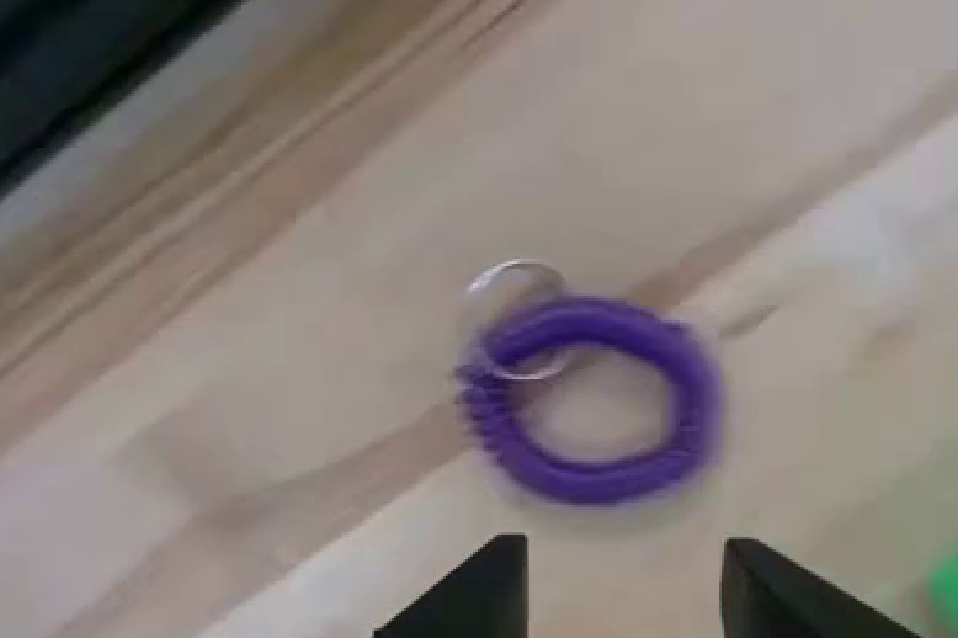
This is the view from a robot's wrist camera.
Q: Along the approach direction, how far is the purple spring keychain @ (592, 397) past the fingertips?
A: 6.5 cm
